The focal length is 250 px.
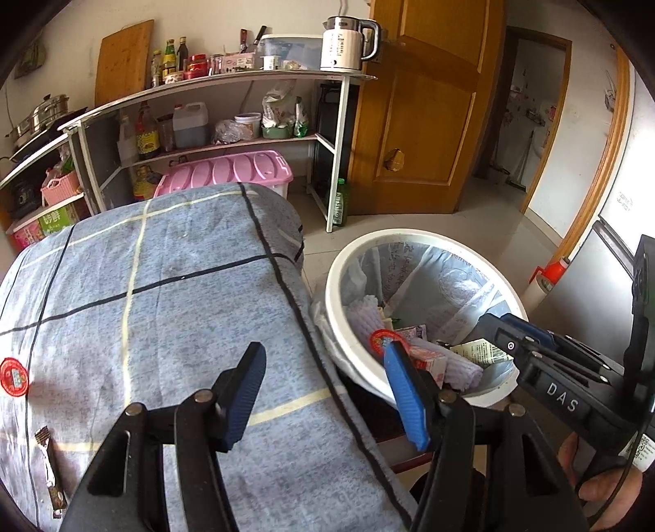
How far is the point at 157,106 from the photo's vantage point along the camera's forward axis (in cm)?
75.1

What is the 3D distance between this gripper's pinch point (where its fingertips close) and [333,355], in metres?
0.074

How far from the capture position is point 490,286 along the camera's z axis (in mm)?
287

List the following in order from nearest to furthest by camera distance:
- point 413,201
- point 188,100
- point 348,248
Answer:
1. point 348,248
2. point 188,100
3. point 413,201

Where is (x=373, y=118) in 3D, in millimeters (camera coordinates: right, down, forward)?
(224, -728, 941)

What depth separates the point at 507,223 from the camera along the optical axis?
1594 millimetres

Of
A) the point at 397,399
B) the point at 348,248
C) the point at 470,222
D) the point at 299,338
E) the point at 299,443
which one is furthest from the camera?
the point at 470,222

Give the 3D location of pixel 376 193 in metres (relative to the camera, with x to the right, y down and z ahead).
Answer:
(0.275, -0.458, 1.238)

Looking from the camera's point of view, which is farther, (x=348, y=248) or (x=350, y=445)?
(x=348, y=248)

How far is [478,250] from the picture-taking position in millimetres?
1247

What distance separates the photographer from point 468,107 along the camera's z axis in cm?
93.3

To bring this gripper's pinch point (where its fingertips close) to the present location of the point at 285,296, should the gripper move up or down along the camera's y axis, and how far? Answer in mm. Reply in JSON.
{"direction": "up", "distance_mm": 21}

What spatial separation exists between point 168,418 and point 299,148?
1372mm

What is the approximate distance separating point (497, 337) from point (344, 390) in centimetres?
12.0

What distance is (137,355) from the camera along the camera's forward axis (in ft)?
0.540

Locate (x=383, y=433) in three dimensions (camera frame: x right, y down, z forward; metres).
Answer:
(0.101, 0.258, 0.363)

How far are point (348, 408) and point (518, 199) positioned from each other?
3.161 meters

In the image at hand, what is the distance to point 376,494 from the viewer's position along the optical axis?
0.116 metres

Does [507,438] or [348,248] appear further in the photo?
[348,248]

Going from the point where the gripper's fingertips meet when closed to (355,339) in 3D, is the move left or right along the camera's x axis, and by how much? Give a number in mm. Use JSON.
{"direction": "right", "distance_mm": 26}

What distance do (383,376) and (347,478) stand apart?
82 millimetres

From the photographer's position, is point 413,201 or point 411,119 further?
point 413,201

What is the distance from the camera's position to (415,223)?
1336mm

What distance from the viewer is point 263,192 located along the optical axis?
391 millimetres

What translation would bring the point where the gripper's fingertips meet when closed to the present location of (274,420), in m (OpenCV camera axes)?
(-0.033, 0.060, 0.021)

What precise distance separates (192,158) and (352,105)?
792 millimetres

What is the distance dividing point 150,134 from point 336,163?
86.6 cm
